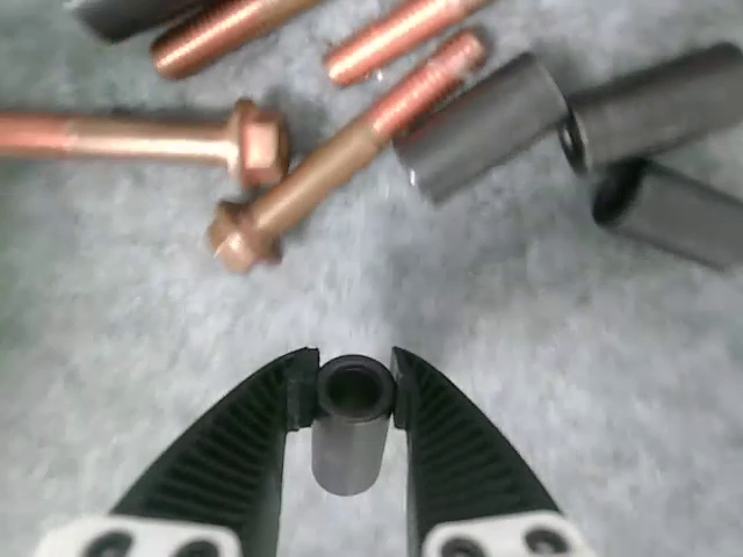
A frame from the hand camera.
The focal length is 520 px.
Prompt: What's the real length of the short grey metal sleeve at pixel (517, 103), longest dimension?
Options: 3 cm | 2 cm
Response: 3 cm

